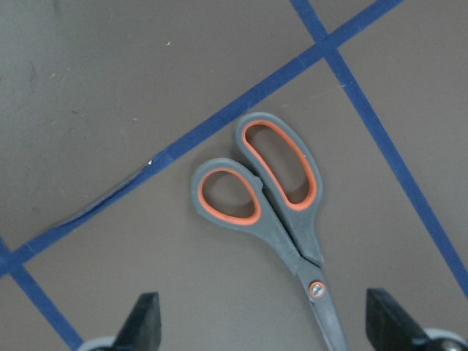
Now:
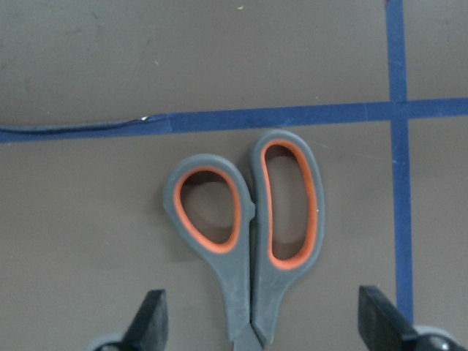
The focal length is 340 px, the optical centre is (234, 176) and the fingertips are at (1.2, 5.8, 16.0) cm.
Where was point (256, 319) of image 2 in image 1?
[304, 252]
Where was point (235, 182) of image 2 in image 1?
[236, 170]
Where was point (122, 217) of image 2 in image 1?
[175, 235]
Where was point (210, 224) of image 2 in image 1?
[236, 206]
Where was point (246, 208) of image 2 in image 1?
[254, 182]
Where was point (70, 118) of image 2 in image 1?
[102, 190]
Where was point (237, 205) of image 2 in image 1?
[246, 184]
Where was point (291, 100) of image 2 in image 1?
[243, 88]
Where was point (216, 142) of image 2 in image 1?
[208, 150]
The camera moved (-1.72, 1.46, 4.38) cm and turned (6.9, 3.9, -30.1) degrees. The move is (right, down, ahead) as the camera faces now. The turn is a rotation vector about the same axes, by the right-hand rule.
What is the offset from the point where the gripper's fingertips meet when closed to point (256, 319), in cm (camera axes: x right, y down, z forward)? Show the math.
Match in image 1: (304, 252)
Lens distortion: small
With the camera's turn undone = (304, 252) rotated by (-6.9, -3.9, 30.1) degrees = (224, 314)
Parallax in x = 224 - 256 = -32 px
Pixels from centre = 224 - 234 = -10 px
Depth = (focal length * move right - pixels from centre * move ahead) / parallax = (340 * (-1.72) - (-10) * 4.38) / (-32) = (-584.8 - (-43.8)) / (-32) = -541 / (-32) = 16.9 cm
Right of the camera = (x - centre x) * depth / focal length = (256 - 234) * 16.9 / 340 = 1.1 cm
Down from the camera = (y - centre y) * depth / focal length = (319 - 176) * 16.9 / 340 = 7.1 cm
From the fingertips = (right, down, depth) - fingertips = (1.1, 7.1, 16.9) - (1.2, 5.8, 16.0) = (-0.1, 1.3, 0.9) cm
Would closing now pinch that exact spot? maybe
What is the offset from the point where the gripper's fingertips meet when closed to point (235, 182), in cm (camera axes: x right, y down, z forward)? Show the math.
Match in image 1: (236, 170)
Lens distortion: small
With the camera's turn undone = (236, 170) rotated by (-6.9, -3.9, 30.1) degrees = (206, 205)
Parallax in x = 206 - 235 = -29 px
Pixels from centre = 206 - 234 = -28 px
Depth = (focal length * move right - pixels from centre * move ahead) / parallax = (340 * (-1.72) - (-28) * 4.38) / (-29) = (-584.8 - (-122.64)) / (-29) = -462.16 / (-29) = 15.9 cm
Right of the camera = (x - centre x) * depth / focal length = (235 - 234) * 15.9 / 340 = 0.0 cm
Down from the camera = (y - centre y) * depth / focal length = (182 - 176) * 15.9 / 340 = 0.3 cm
From the fingertips = (right, down, depth) - fingertips = (0.0, 0.3, 15.9) - (1.2, 5.8, 16.0) = (-1.2, -5.5, -0.1) cm
Would closing now pinch that exact spot? no
